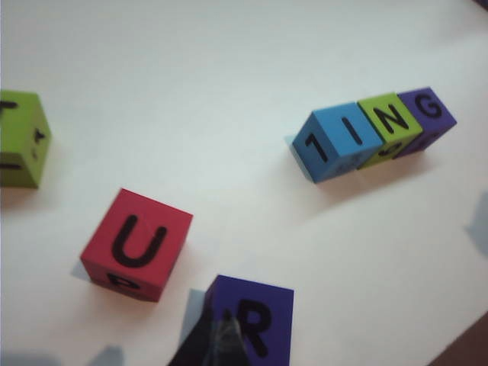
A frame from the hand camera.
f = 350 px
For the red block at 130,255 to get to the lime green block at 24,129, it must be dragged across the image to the left.
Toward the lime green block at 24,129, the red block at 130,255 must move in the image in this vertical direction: up.
